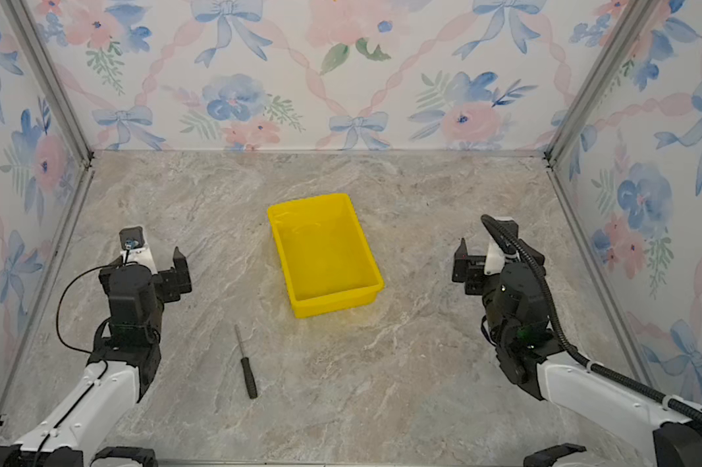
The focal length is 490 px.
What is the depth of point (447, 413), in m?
0.846
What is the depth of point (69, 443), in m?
0.459
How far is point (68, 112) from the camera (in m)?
1.142
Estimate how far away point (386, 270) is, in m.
1.019
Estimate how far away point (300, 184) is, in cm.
116.8
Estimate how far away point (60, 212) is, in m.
1.175
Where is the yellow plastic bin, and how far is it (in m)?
(335, 270), 1.001 m
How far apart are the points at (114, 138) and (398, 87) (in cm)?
70.3
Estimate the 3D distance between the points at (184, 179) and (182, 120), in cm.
14.5
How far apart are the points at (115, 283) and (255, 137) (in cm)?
64.2
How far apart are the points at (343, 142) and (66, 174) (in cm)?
68.5
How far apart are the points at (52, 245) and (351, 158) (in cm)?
72.9
